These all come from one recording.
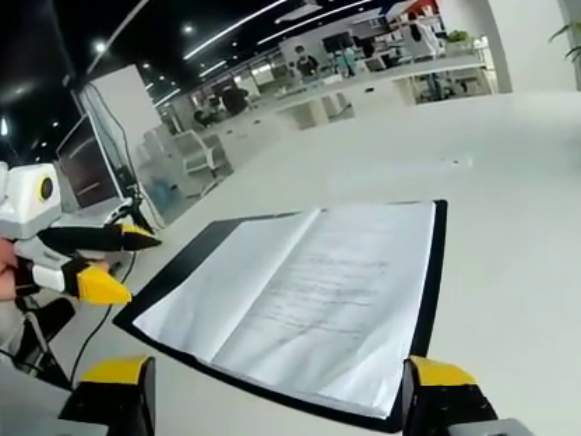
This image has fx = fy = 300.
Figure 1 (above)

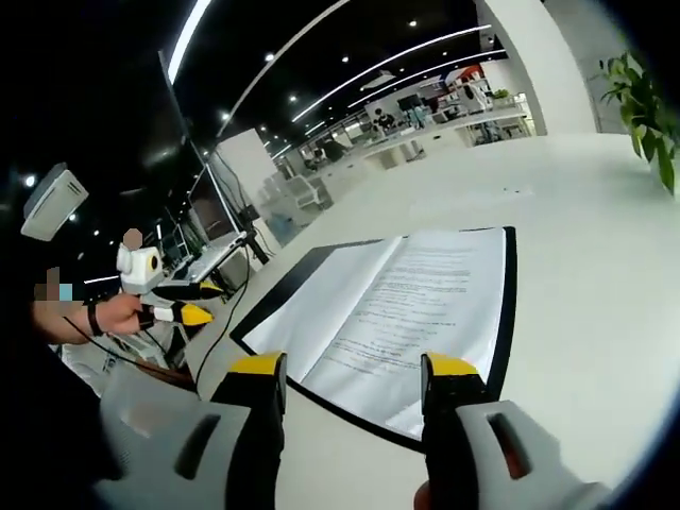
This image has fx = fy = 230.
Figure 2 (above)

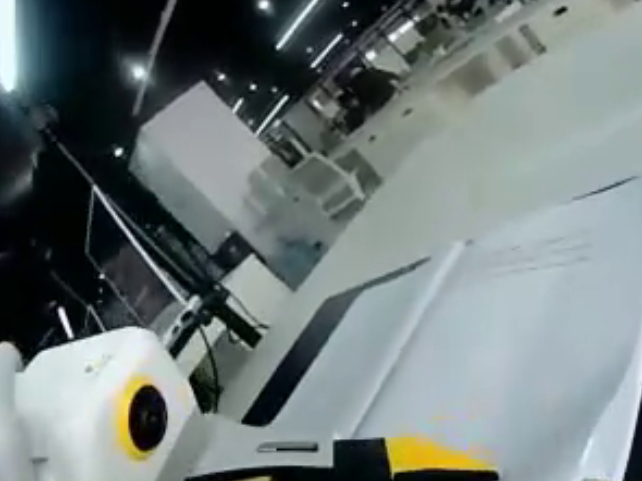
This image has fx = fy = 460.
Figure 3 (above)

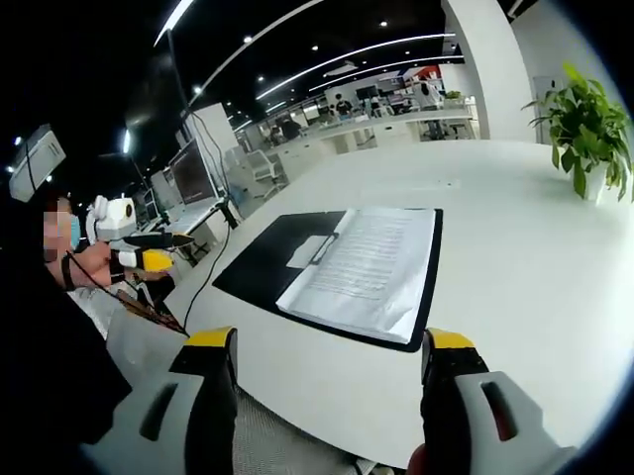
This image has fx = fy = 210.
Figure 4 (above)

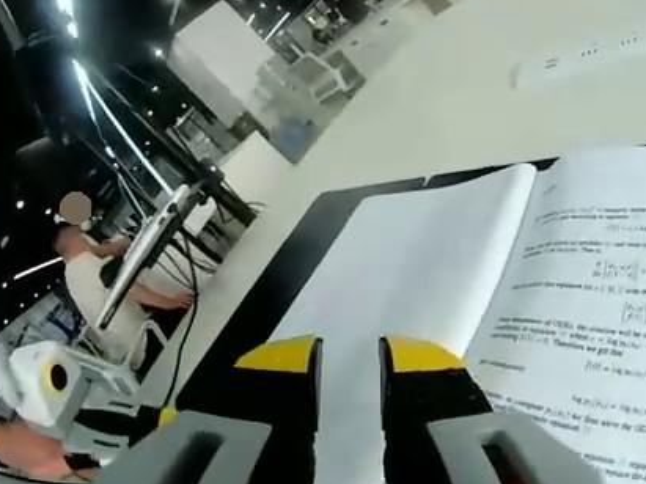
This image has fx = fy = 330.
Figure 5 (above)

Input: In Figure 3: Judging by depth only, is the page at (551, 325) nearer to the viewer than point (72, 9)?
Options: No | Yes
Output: Yes
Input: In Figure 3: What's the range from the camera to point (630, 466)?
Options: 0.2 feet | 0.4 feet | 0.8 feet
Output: 0.4 feet
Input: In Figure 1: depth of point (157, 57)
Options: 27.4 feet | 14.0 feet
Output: 14.0 feet
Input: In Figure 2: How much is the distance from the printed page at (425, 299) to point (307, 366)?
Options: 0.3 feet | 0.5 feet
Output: 0.5 feet
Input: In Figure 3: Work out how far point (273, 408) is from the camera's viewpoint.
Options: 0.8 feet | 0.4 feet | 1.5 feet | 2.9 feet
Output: 1.5 feet
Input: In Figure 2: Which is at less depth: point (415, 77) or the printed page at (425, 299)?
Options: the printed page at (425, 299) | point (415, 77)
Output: the printed page at (425, 299)
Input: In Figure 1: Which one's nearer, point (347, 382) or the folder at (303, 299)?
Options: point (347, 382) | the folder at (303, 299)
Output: point (347, 382)
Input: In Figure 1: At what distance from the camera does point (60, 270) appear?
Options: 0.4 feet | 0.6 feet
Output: 0.6 feet
